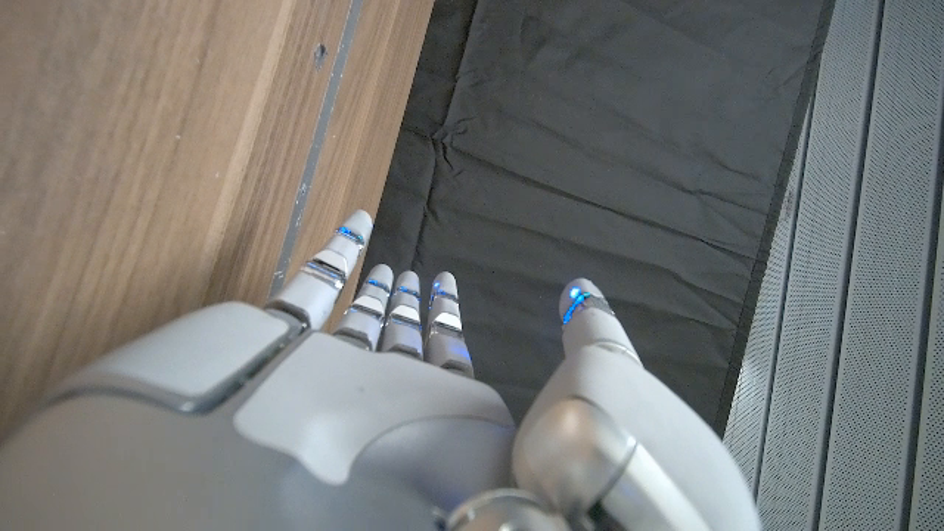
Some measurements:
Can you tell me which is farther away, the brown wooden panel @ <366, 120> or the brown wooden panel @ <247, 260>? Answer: the brown wooden panel @ <366, 120>
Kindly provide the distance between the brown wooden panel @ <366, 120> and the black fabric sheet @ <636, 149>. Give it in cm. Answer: 59.4 cm
